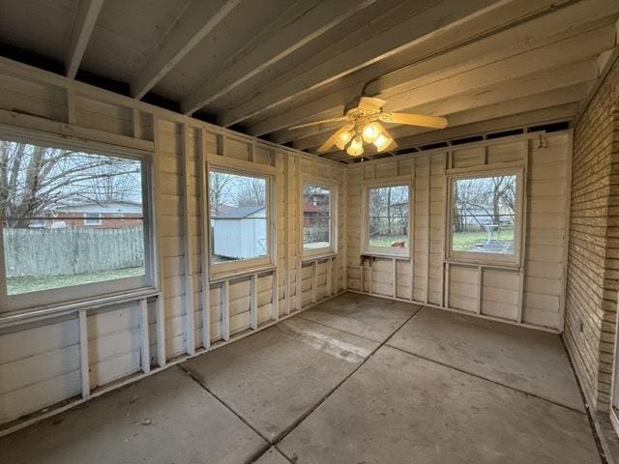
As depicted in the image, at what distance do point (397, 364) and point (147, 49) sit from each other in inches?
125

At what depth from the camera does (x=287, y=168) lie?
357 cm

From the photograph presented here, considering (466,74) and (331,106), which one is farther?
(331,106)

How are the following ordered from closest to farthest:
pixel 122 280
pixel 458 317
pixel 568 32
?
pixel 568 32 → pixel 122 280 → pixel 458 317

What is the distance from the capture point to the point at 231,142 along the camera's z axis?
2.99 m

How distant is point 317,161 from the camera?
412 centimetres

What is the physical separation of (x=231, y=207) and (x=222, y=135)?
776 millimetres

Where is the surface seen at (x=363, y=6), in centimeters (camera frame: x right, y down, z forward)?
(25, -105, 123)

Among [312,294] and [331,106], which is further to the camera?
[312,294]

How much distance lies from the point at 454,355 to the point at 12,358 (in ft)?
11.6

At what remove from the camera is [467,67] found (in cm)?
184

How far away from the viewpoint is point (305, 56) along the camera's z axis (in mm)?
1847

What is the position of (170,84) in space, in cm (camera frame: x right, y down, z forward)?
(-116, -123, 220)

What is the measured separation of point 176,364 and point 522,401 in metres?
2.88

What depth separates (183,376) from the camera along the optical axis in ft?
7.55

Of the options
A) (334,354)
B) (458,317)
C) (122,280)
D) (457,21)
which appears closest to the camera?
(457,21)

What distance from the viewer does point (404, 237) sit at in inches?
167

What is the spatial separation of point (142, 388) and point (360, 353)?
194 cm

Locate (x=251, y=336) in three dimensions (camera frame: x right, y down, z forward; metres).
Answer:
(-0.67, 1.22, 3.06)

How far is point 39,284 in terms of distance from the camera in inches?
74.2

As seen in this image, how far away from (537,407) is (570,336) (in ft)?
4.23

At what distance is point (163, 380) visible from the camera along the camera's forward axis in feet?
7.37

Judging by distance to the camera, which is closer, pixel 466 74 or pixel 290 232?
pixel 466 74
